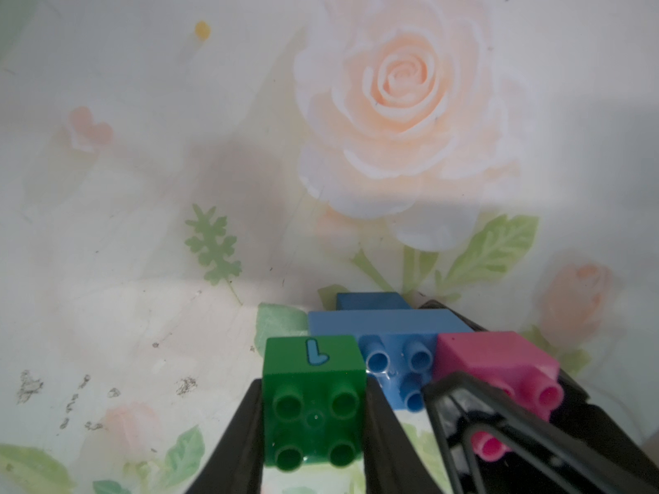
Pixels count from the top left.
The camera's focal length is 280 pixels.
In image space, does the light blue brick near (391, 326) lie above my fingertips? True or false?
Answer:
True
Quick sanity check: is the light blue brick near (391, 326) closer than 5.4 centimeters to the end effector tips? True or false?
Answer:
True
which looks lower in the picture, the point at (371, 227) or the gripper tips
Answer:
The gripper tips
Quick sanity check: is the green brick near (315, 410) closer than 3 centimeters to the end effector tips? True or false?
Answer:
True
